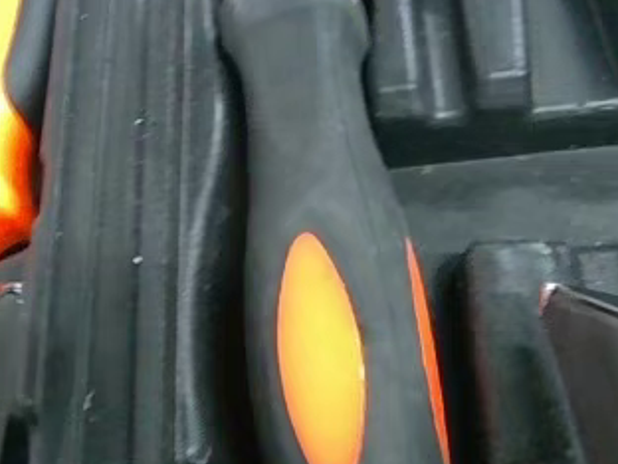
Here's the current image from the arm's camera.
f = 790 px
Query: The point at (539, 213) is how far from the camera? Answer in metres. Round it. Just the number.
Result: 0.13
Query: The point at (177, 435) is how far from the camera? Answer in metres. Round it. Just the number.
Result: 0.09
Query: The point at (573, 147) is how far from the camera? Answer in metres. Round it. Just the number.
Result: 0.13
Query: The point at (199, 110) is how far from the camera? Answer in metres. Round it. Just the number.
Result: 0.12
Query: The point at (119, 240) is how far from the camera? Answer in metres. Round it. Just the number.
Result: 0.11
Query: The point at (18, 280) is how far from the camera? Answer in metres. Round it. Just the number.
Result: 0.11
